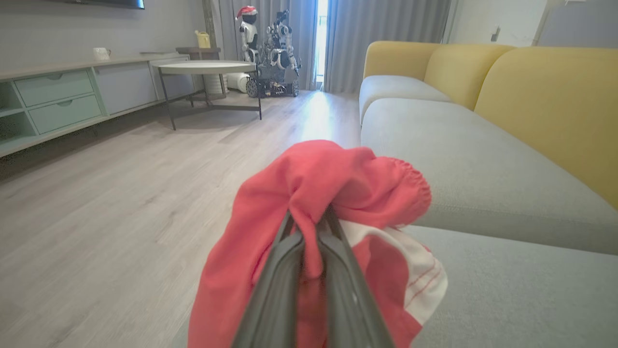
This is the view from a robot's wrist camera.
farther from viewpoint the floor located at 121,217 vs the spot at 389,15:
spot at 389,15
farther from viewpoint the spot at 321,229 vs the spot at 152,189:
spot at 152,189
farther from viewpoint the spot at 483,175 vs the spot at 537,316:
spot at 483,175
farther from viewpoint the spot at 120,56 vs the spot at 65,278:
spot at 120,56
